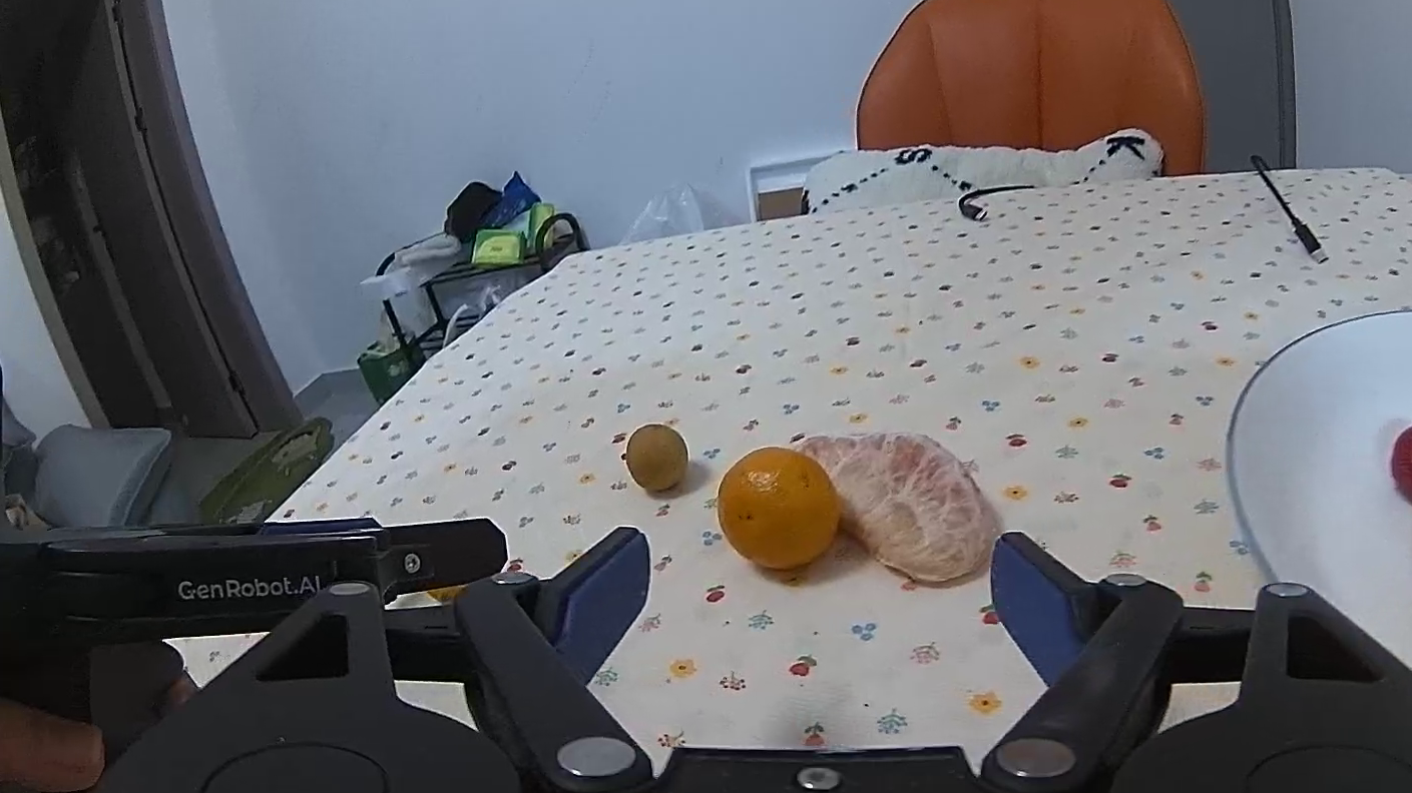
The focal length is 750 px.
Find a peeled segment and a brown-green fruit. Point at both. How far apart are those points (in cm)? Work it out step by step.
Peeled segment: at (910, 500), depth ~ 23.8 cm
Brown-green fruit: at (654, 451), depth ~ 28.7 cm
Gap in the image plane ~ 9.4 cm
Depth gap = 28.7 - 23.8 = 4.9 cm
Straight-line distance = sqrt(gap in the image plane**2 + depth gap**2) = sqrt(9.4**2 + 4.9**2) = 10.6 cm
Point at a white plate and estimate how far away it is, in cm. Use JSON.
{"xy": [1317, 419], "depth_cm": 21.1}
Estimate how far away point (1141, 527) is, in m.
0.222
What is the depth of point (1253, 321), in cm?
31.7
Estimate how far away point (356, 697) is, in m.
0.057
